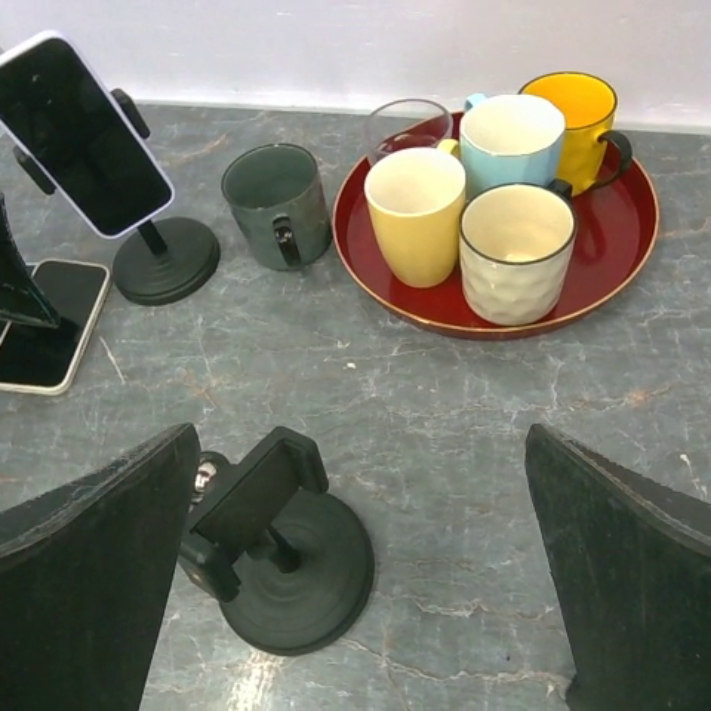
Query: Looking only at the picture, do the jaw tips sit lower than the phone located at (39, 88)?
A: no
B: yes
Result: B: yes
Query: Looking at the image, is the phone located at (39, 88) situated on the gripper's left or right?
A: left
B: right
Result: A: left
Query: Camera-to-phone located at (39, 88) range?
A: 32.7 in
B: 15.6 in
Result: B: 15.6 in
